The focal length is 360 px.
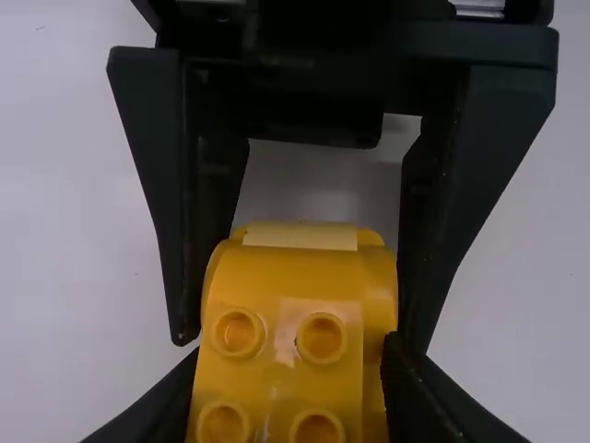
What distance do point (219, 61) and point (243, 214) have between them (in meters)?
0.07

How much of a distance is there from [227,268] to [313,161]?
0.08m

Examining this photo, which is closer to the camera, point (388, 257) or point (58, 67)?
point (388, 257)

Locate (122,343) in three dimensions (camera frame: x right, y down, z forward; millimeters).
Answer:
(-65, 42, 128)

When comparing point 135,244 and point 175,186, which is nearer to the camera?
point 175,186

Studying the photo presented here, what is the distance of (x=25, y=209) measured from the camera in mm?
151

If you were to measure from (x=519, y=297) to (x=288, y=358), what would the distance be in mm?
96

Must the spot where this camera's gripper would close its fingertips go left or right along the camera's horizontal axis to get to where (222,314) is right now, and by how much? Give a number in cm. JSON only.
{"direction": "left", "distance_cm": 1.8}

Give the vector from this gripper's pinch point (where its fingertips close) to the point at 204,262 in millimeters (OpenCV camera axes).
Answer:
(-29, -23, 10)

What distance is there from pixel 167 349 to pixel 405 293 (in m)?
0.09

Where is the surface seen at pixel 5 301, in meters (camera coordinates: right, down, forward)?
(-0.114, 0.029, 0.136)

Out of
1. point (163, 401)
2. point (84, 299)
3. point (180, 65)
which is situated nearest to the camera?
point (163, 401)

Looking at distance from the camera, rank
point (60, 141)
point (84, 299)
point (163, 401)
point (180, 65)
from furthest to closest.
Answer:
point (60, 141) → point (84, 299) → point (180, 65) → point (163, 401)

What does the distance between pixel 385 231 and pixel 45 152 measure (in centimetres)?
15.5

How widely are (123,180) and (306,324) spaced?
11.9 centimetres

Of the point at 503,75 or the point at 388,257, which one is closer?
the point at 503,75

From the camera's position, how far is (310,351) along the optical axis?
0.07 meters

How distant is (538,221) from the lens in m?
0.14

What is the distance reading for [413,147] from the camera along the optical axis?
118 mm

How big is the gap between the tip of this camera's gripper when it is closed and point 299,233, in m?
0.03

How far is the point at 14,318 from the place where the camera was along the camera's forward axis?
0.13 m

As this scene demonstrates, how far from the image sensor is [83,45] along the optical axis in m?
0.19

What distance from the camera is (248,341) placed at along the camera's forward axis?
7.6cm

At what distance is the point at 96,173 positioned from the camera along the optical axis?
15.7 cm

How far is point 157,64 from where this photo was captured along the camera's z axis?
0.274 feet

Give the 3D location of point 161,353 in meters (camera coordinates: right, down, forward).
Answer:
(-0.050, 0.045, 0.126)

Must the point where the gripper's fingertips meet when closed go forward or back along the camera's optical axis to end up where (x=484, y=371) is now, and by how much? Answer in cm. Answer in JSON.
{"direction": "forward", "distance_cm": 2.4}
